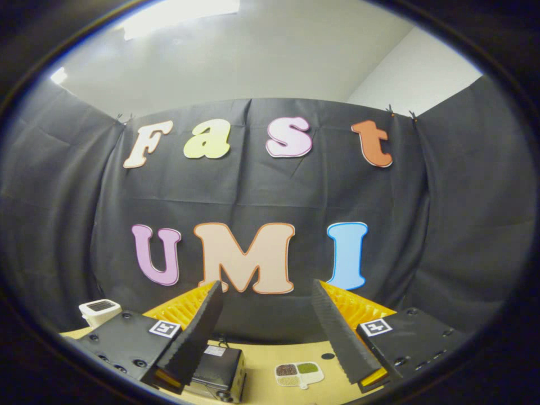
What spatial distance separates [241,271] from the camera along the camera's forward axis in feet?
1.932

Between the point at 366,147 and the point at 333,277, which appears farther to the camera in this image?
the point at 366,147

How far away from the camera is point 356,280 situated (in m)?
0.572

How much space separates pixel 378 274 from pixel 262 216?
524 mm

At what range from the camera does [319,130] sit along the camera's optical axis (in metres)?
0.742

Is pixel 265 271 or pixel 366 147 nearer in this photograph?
pixel 265 271

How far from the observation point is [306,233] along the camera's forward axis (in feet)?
2.047

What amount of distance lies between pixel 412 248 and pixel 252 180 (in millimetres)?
750

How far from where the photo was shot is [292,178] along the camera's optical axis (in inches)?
27.07

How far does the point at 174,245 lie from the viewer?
0.628 meters

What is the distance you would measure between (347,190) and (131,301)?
1.159m

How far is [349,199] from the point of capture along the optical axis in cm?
65.2

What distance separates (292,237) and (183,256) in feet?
1.377

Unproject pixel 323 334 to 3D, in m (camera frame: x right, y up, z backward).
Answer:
(0.206, -0.590, -0.516)

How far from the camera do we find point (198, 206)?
67.0 centimetres

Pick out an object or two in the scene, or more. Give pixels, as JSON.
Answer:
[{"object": "wooden table", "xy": [268, 388]}, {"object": "small black toaster oven", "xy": [220, 374]}, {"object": "small white box-shaped appliance", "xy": [99, 311]}]

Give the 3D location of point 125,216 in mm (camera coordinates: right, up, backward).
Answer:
(-693, -69, -680)
